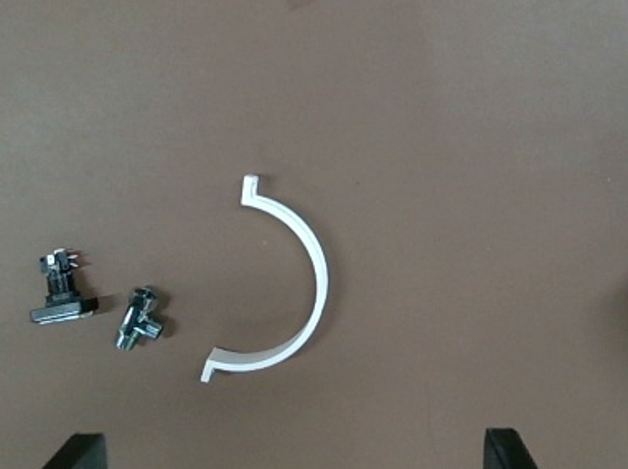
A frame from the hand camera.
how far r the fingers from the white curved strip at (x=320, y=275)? Approximately 40.5 centimetres.
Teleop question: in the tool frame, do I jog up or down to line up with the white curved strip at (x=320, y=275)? Down.
